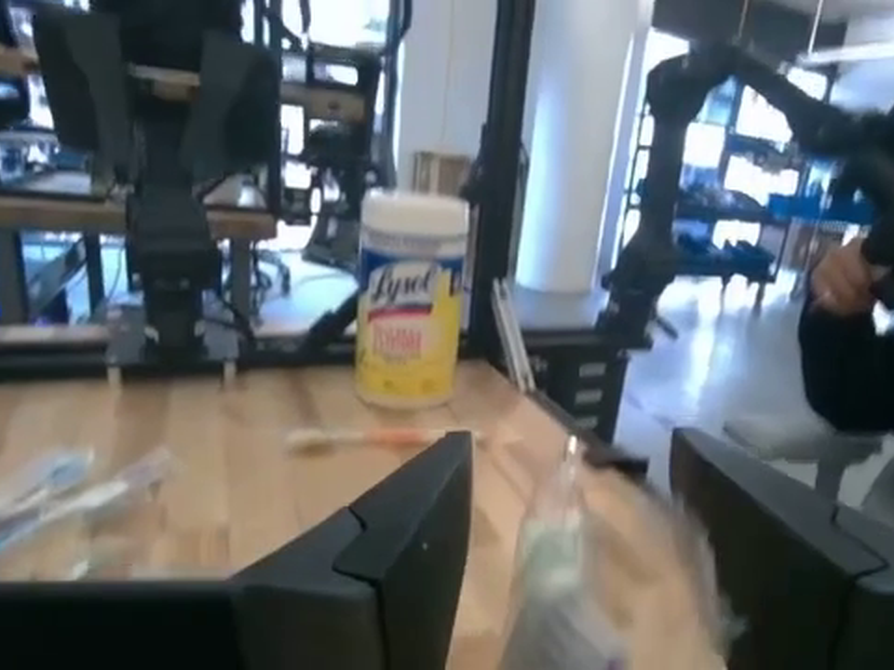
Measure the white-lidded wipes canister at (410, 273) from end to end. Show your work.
True size ≈ 21.5 cm
Edges: (400, 409), (417, 193)
Size in pixels = √((417 − 400)² + (409 − 193)²) = 217 px
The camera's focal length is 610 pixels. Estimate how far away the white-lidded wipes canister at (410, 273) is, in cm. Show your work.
Distance from the camera = focal length × true size / size in pixels = 610 × 21.5 / 217 = 60.4 cm
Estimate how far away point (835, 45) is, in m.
5.485
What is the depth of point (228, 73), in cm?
25.5
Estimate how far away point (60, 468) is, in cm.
43.9
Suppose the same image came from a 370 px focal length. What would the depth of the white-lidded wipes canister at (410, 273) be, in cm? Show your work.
Distance from the camera = focal length × true size / size in pixels = 370 × 21.5 / 217 = 36.7 cm
